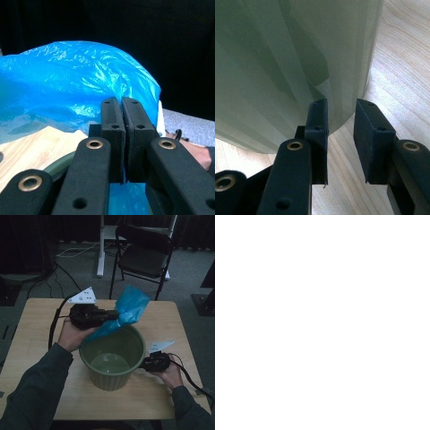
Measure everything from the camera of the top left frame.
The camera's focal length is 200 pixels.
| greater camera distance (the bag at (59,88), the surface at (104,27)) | The surface at (104,27). |
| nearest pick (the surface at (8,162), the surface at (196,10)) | The surface at (8,162). |
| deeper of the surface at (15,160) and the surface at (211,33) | The surface at (211,33). |
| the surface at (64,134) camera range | 52.6 centimetres. |
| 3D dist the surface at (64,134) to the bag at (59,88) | 41.3 centimetres. |
